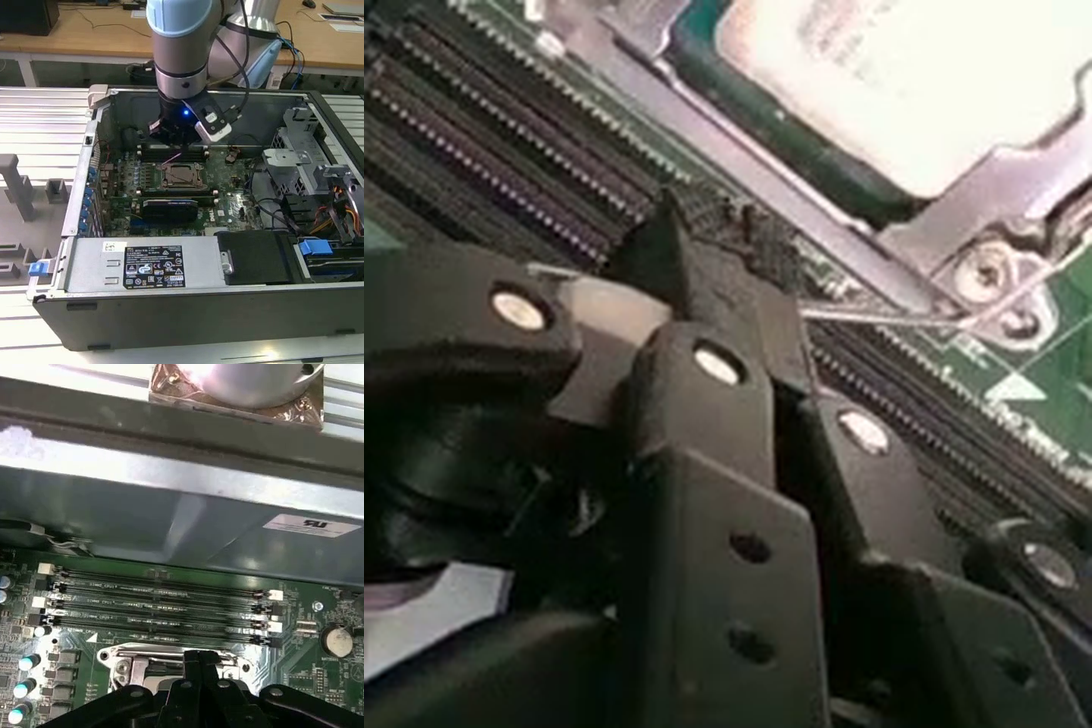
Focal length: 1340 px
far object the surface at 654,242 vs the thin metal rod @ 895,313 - the thin metal rod @ 895,313
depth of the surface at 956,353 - 8.1 inches
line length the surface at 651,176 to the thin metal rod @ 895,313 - 1.7 inches
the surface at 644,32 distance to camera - 6.9 inches
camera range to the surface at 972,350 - 8.1 inches
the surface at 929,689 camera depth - 3.6 inches
